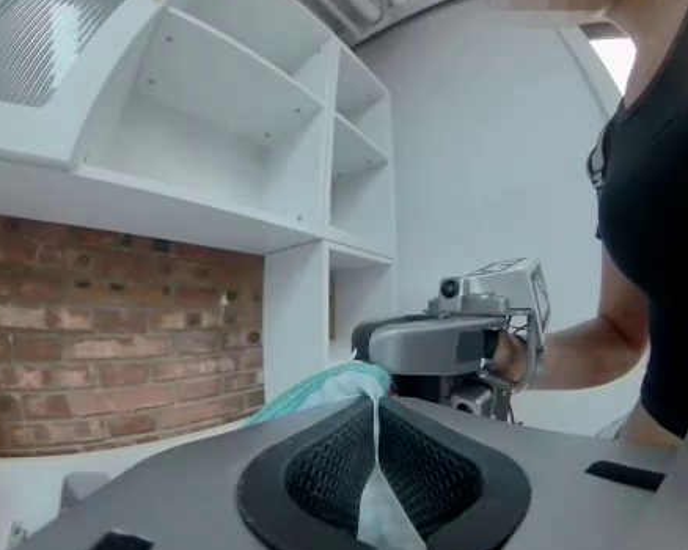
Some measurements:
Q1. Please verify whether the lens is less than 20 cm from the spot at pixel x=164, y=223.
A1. No.

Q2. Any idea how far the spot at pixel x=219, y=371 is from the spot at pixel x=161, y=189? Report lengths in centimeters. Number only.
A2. 49.1

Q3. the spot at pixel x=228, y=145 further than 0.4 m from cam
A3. Yes.

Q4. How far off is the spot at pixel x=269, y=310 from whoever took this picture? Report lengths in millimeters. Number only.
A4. 577

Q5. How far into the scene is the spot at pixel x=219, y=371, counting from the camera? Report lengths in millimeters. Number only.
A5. 574

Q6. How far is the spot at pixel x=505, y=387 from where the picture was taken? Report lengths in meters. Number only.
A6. 0.146

